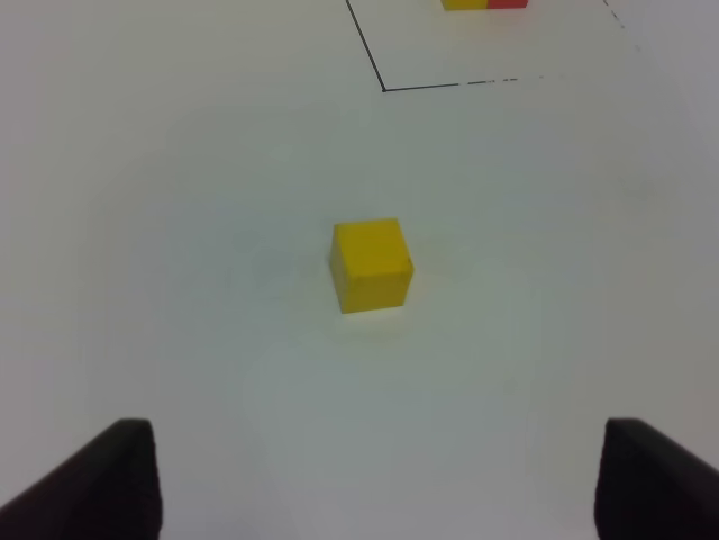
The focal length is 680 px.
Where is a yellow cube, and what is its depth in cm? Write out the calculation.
Location: (371, 263)
Opposite edges: (366, 222), (377, 308)
Size in the image = sqrt((377 - 366)**2 + (308 - 222)**2) = 87 px
Actual size ~ 4.8 cm
Distance = focal length * actual size / size in the image = 680 * 4.8 / 87 = 37.5 cm
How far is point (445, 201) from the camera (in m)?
0.445
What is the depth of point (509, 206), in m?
0.449
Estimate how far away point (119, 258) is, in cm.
38.9
